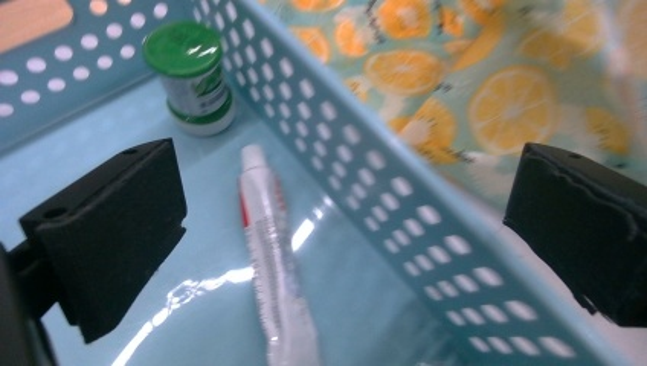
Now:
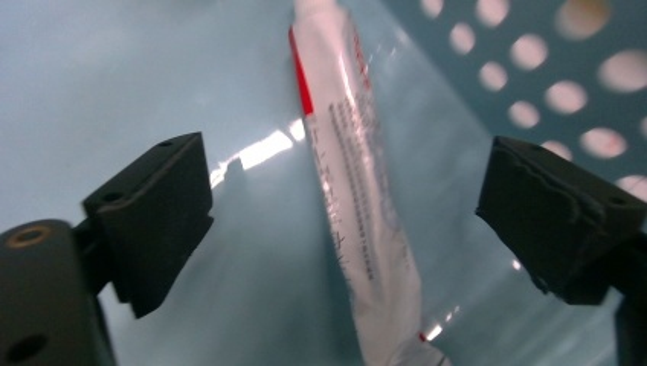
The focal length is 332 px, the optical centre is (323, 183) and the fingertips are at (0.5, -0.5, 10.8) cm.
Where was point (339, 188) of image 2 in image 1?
[261, 270]
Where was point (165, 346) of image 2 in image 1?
out of view
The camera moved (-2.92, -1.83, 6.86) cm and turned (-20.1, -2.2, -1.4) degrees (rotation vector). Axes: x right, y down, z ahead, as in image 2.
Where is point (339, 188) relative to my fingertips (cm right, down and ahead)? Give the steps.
Match in image 1: (261, 270)
Lens distortion: small
With the camera's turn undone = (261, 270) rotated by (20.1, 2.2, 1.4) degrees = (275, 150)
Parallax in x = 275 - 339 = -64 px
Pixels from centre = 275 - 323 = -48 px
Depth = (focal length * move right - pixels from centre * move ahead) / parallax = (332 * (-2.92) - (-48) * 6.86) / (-64) = (-969.44 - (-329.28)) / (-64) = -640.16 / (-64) = 10.0 cm
Right of the camera = (x - centre x) * depth / focal length = (339 - 323) * 10.0 / 332 = 0.5 cm
Down from the camera = (y - centre y) * depth / focal length = (188 - 183) * 10.0 / 332 = 0.2 cm
From the fingertips = (right, down, depth) - fingertips = (0.5, 0.2, 10.0) - (0.5, -0.5, 10.8) = (0.0, 0.7, -0.8) cm
If I closed now, would that point be between the fingertips? yes
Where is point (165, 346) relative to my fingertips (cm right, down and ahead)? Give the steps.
Match in image 1: out of view, so can't triangulate
Depth by eye ≈ 11.4 cm
Right of the camera = (x - centre x) * depth / focal length = (165 - 323) * 11.4 / 332 = -5.4 cm
Down from the camera = (y - centre y) * depth / focal length = (346 - 183) * 11.4 / 332 = 5.6 cm
From the fingertips = (right, down, depth) - fingertips = (-5.4, 5.6, 11.4) - (0.5, -0.5, 10.8) = (-5.9, 6.1, 0.6) cm
If I closed now, would that point be between the fingertips? no
